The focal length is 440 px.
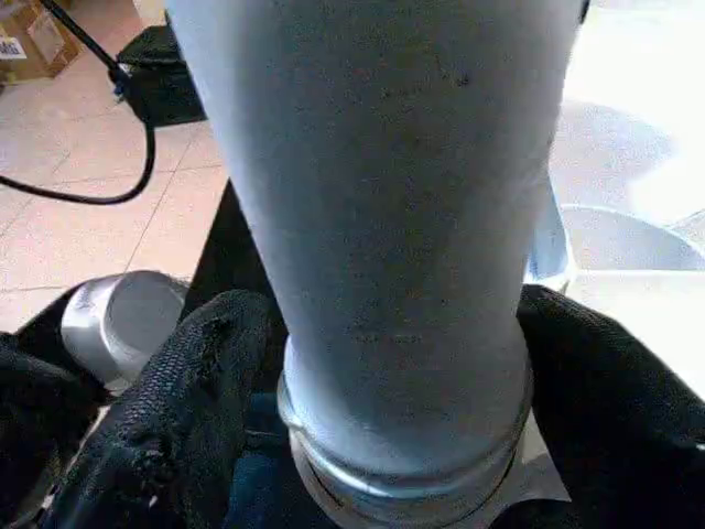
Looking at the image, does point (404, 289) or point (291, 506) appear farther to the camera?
point (291, 506)

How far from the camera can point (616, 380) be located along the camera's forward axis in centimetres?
6.6

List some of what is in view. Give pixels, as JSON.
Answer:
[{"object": "black cable", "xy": [101, 201]}, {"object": "cardboard box", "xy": [33, 39]}]

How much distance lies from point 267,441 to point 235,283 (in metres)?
0.079

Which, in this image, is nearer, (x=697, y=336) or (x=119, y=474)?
(x=119, y=474)

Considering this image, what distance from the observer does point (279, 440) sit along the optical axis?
0.480ft

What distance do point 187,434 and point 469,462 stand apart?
0.047 m

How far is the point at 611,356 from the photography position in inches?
2.71

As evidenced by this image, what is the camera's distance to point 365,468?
7.7cm

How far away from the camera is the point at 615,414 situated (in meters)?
0.065

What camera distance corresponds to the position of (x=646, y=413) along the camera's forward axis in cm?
6.1

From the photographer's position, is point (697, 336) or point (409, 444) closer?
point (409, 444)

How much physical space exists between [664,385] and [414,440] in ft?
0.127

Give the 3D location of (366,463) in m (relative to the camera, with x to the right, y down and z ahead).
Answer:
(0.003, 0.034, 0.076)

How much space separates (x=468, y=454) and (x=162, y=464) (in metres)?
0.049

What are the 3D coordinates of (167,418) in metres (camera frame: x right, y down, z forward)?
(-0.027, 0.022, 0.064)

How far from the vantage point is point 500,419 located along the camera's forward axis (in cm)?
7.5

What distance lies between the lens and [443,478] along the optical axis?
7.4cm
